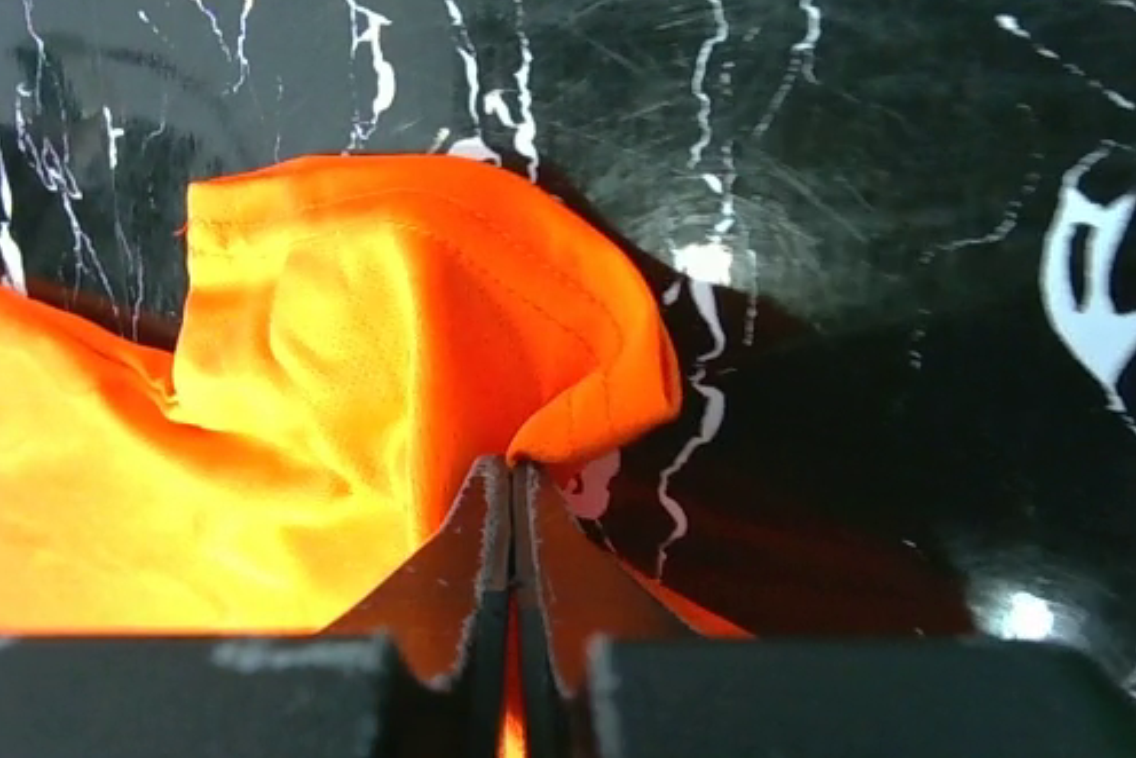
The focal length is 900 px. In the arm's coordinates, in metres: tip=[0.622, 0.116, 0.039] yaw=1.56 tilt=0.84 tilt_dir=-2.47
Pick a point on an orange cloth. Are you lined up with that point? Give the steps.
Orange cloth: pixel (399, 317)
Going straight down, the gripper lands at: (587, 437)
Gap right in the image ~ -0.025 m
Gap up in the image ~ 0.024 m
Image right, in the arm's axes = (cos(yaw), sin(yaw)) = (cos(1.56), sin(1.56)) = (0.011, 1.000)
Image up, in the arm's axes = (-sin(yaw), cos(yaw)) = (-1.000, 0.011)
Move = gap right * image right + gap up * image up = -0.025 * (0.011, 1.000) + 0.024 * (-1.000, 0.011) = (-0.024, -0.025) m
Target = tip + move = (0.622, 0.116) + (-0.024, -0.025) = (0.598, 0.091) m
Distance to move = sqrt((-0.024)**2 + (-0.025)**2) = 0.035 m
Lined up (within 0.02 m)? 0.035 >= 0.02, so no
